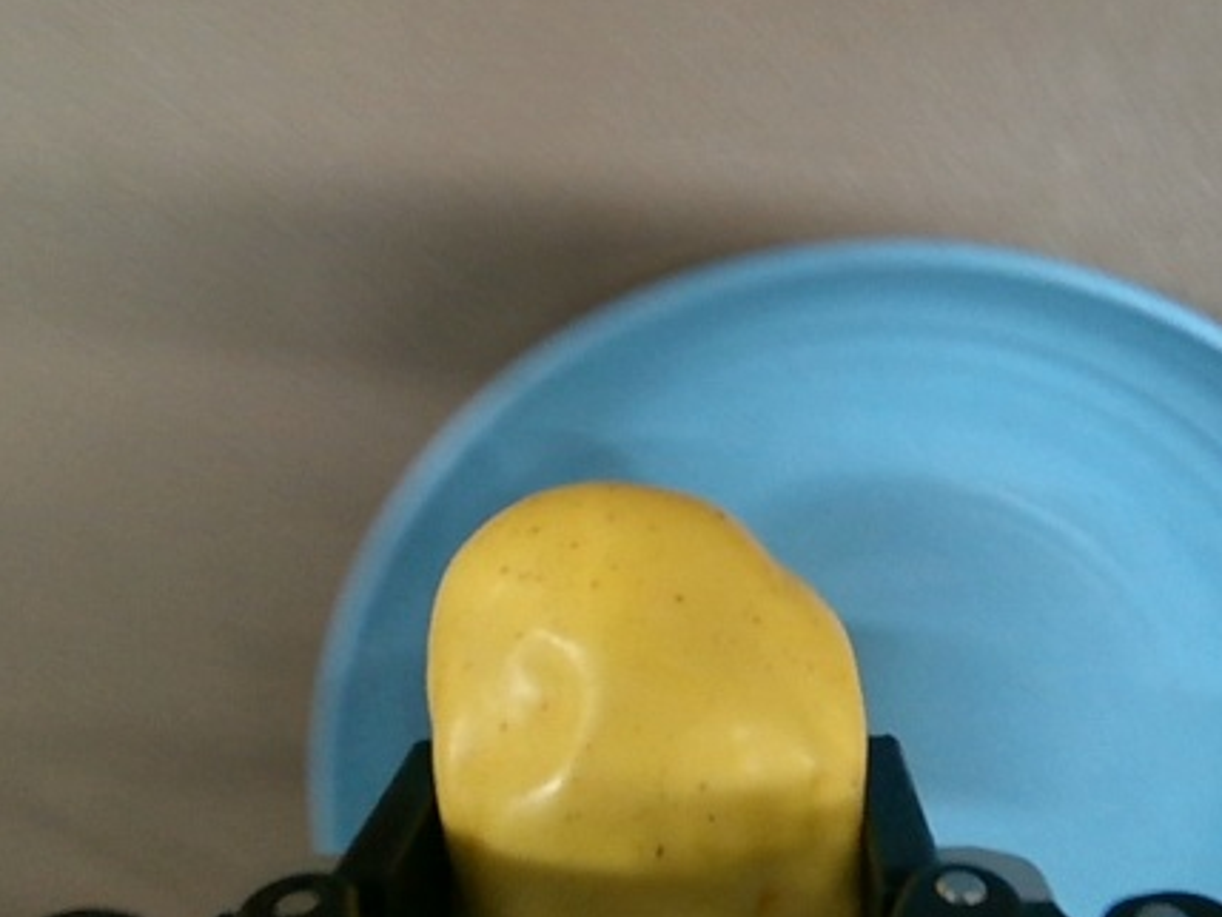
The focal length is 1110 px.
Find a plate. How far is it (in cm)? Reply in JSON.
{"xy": [1175, 650], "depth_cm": 18.6}
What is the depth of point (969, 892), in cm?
11.5
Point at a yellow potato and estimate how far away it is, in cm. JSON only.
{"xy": [650, 736], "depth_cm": 12.4}
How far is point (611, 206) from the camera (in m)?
0.193
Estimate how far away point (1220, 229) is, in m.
0.182
